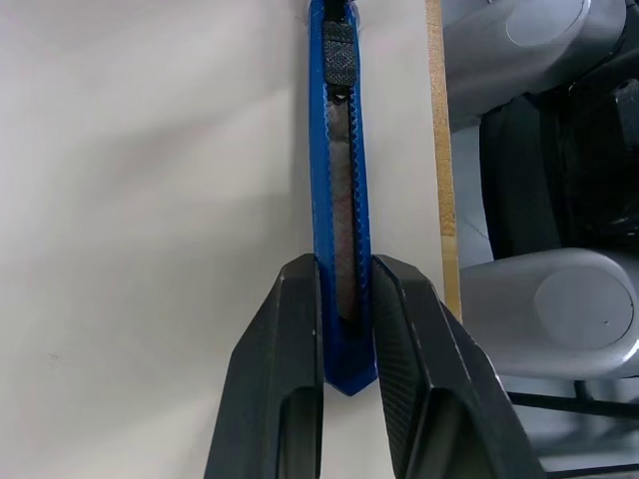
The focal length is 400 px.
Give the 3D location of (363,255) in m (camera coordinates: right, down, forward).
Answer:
(0.011, 0.004, 0.097)

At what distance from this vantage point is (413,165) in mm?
128

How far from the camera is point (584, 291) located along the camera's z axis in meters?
0.282

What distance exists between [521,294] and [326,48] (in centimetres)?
27.4

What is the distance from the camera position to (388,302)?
0.259ft

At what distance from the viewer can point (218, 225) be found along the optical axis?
11.2cm

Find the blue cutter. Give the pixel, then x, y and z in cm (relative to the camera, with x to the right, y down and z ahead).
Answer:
(338,190), at (0.5, -1.3, 10.1)

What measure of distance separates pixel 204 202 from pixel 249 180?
0.014m

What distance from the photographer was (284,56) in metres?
0.128

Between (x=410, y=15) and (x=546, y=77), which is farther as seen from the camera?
(x=546, y=77)

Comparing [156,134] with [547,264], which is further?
[547,264]

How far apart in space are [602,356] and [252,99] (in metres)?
0.294

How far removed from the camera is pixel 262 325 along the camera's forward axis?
0.070 m

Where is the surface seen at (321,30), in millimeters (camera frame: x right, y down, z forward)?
(1, -61, 112)

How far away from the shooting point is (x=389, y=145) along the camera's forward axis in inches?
5.03

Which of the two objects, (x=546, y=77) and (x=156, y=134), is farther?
(x=546, y=77)

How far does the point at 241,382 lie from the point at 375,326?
0.117ft

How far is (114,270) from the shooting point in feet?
0.346
